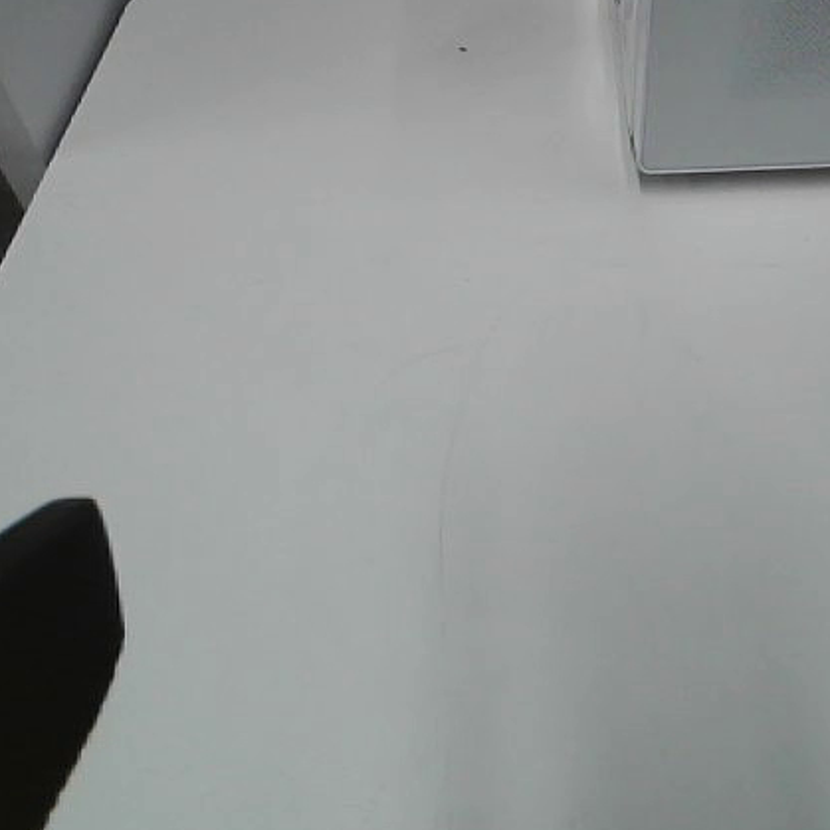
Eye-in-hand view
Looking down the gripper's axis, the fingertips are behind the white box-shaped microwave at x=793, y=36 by 375 millimeters.
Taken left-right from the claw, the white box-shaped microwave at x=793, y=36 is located 143 millimeters to the right.
